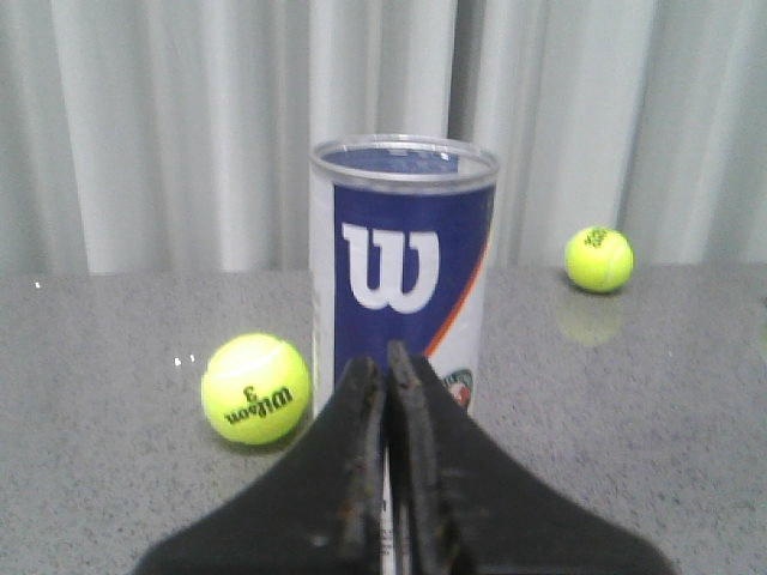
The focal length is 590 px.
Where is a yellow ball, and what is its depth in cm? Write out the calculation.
Location: (257, 389)
Edge pixels: (255, 333), (255, 443)
Size in pixels = 443 - 333 = 110 px
Physical size ≈ 6.8 cm
Depth = focal length * physical size / size in pixels = 590 * 6.8 / 110 = 36.5 cm
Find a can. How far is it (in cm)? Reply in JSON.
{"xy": [400, 210], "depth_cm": 20.1}
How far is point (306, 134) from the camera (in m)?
0.620
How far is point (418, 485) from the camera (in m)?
0.081
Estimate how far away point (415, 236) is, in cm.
20.5
